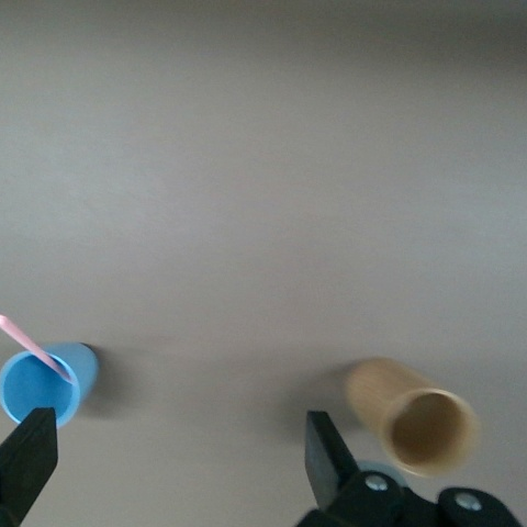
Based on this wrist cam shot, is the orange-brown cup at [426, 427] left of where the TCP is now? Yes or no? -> No.
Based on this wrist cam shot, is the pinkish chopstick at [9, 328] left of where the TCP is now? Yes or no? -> Yes.
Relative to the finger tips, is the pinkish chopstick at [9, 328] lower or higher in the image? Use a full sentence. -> The pinkish chopstick at [9, 328] is higher in the image.
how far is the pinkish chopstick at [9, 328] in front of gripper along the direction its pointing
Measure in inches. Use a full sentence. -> The axial distance from the jaws to the pinkish chopstick at [9, 328] is 8.0 in.
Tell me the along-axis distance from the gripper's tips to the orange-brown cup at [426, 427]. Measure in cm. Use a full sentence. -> Moving straight along its axis, the tool tip reaches the level of the orange-brown cup at [426, 427] after 25.9 cm.
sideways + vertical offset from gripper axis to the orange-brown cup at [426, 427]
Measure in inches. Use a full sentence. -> In the gripper's own frame, pointing the fingers straight at the orange-brown cup at [426, 427] calls for a shift of 9.3 in to the right and 5.5 in down.
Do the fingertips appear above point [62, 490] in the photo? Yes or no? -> Yes.
